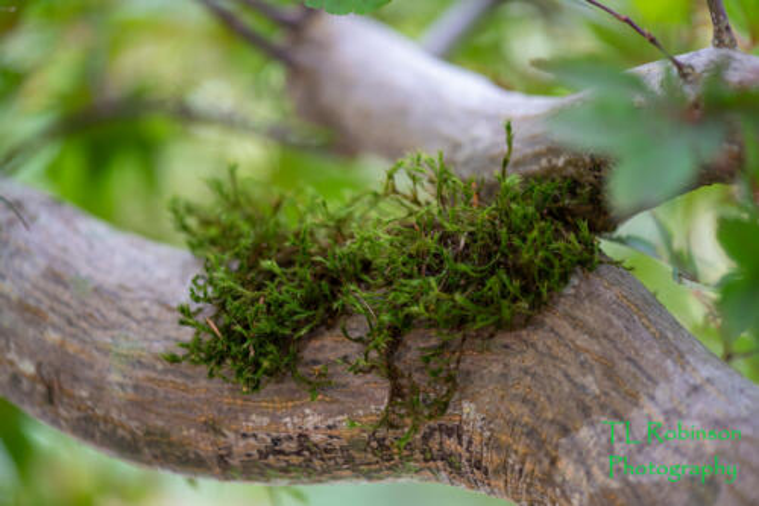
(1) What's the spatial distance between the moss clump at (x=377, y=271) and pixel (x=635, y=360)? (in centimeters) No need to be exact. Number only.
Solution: 9
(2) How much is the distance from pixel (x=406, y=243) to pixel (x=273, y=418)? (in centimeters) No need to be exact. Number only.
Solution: 8
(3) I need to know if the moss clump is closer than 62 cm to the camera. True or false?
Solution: True.
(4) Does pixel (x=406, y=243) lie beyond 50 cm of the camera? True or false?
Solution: False.
